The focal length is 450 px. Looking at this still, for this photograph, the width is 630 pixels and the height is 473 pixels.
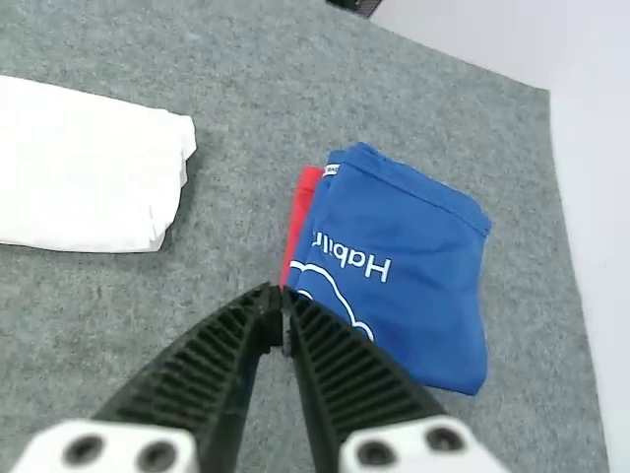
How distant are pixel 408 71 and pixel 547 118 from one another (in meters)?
0.235

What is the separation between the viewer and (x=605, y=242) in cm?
52.4

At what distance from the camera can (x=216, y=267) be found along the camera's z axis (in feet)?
1.199

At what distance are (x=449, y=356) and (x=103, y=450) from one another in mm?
324

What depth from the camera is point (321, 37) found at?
0.507 m

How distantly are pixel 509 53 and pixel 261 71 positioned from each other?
0.495 metres

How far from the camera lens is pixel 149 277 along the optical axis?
34.2 centimetres

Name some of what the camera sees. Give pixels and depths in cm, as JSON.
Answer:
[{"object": "red cloth shirt", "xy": [303, 211], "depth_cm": 39.6}, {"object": "grey felt desk", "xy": [247, 80], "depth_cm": 44.4}, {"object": "folded blue cloth shirt", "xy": [413, 267], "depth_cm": 38.1}]

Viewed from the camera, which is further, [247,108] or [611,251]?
[611,251]

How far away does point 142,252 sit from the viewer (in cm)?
34.7

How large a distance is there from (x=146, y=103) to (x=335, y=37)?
0.788ft

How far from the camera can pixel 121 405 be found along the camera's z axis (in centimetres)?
8.4

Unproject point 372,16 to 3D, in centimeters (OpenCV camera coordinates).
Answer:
(18.4, -62.4, 131.0)

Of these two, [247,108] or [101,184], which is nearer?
[101,184]

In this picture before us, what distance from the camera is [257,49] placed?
1.518 feet

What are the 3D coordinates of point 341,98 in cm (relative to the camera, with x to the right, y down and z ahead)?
(3.5, -14.4, 48.8)

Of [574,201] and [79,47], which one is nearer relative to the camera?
[79,47]

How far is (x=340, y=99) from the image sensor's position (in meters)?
0.487
